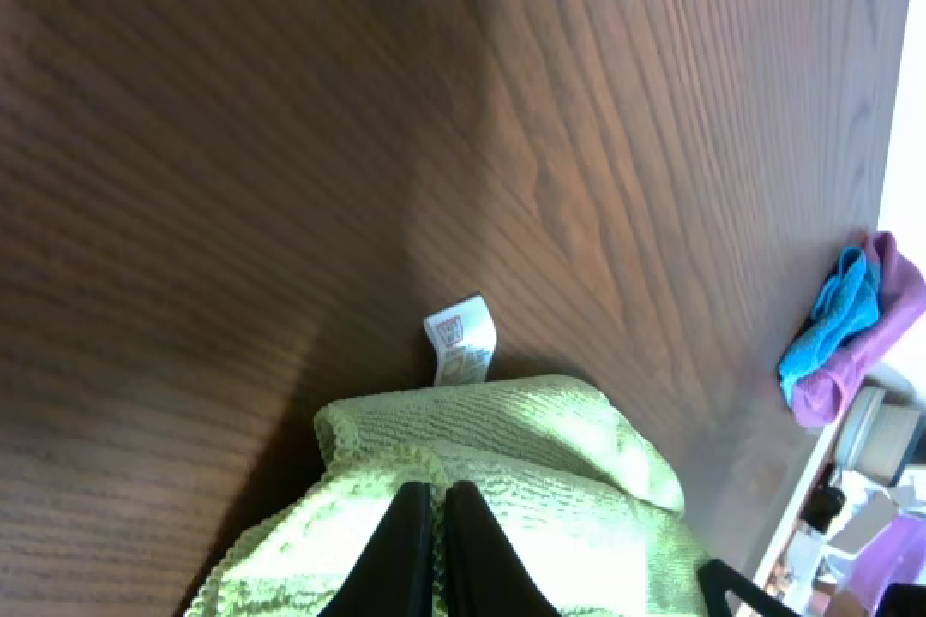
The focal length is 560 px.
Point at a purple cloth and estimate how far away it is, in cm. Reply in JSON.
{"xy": [827, 388], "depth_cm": 53.8}
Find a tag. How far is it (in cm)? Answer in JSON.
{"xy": [462, 333], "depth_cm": 15.9}
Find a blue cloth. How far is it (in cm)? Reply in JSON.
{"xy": [846, 307], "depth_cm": 50.7}
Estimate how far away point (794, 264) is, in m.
0.417
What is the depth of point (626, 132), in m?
0.187
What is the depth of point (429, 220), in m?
0.137
